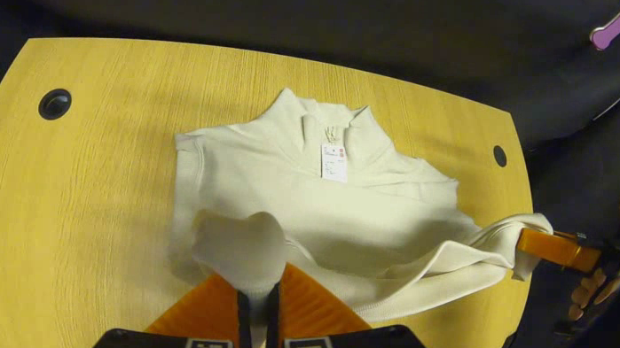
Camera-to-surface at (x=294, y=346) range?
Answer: around 6.6 centimetres
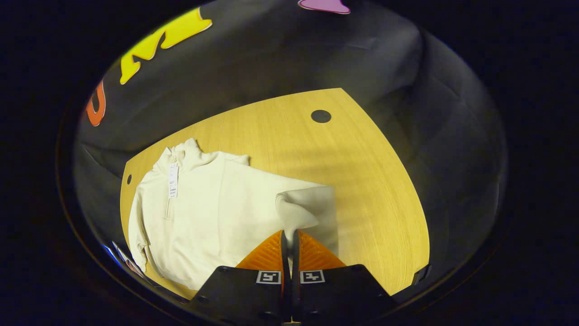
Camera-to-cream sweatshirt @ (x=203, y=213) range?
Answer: around 27.1 centimetres
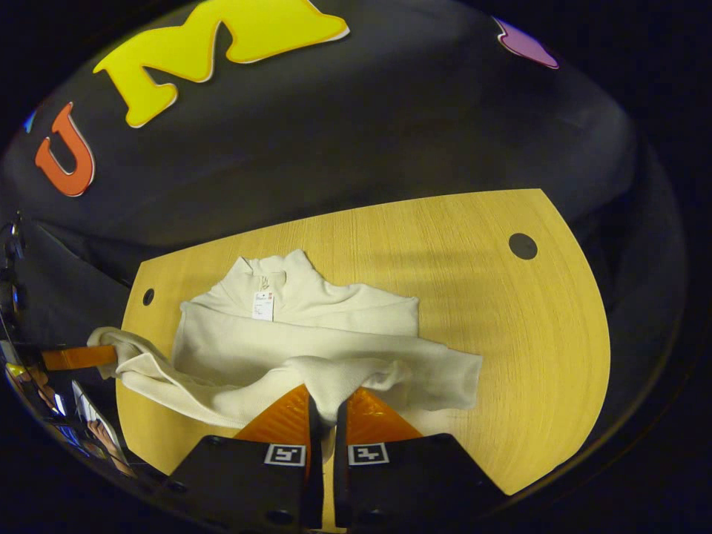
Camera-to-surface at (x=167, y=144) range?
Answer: around 24.4 centimetres
